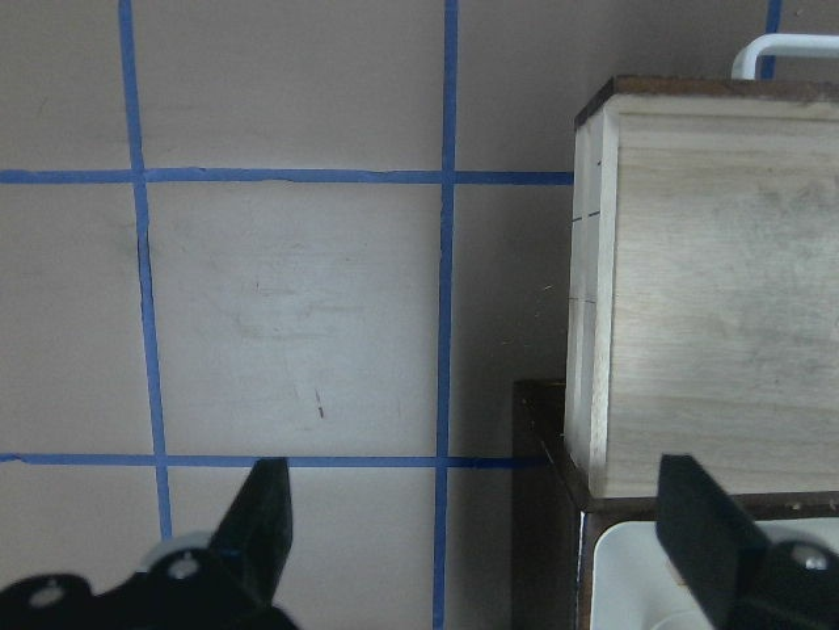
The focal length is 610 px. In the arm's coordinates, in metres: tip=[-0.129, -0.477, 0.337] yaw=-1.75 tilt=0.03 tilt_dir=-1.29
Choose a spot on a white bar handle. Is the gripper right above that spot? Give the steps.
White bar handle: at (788, 45)
Going straight down, the gripper lands at: (442, 280)
Error right in the picture ≈ 0.188 m
Error up in the picture ≈ 0.146 m
Picture right, in the arm's axes = (cos(yaw), sin(yaw)) = (cos(-1.75), sin(-1.75)) = (-0.178, -0.984)
Picture up, in the arm's axes = (-sin(yaw), cos(yaw)) = (0.984, -0.178)
Move = error right × picture right + error up × picture up = 0.188 × (-0.178, -0.984) + 0.146 × (0.984, -0.178) = (0.110, -0.211) m
Target = tip + move = (-0.129, -0.477) + (0.110, -0.211) = (-0.019, -0.688) m
Length of the move = √(0.110² + (-0.211)²) = 0.238 m
Lined up (within 0.02 m)? 0.238 ≥ 0.02, so no
